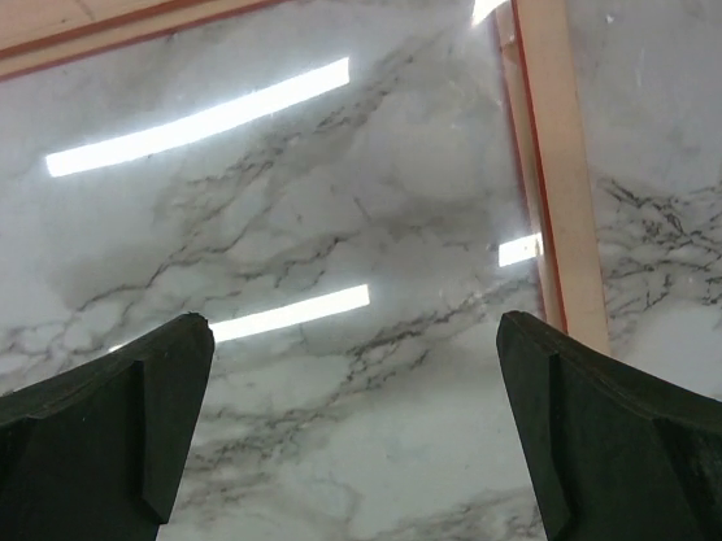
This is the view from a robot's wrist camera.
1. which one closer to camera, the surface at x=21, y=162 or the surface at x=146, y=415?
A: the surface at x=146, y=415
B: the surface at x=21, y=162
A
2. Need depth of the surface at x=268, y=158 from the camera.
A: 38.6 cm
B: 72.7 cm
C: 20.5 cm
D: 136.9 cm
C
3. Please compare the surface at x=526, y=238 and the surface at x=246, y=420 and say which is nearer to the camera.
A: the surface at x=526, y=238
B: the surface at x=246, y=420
A
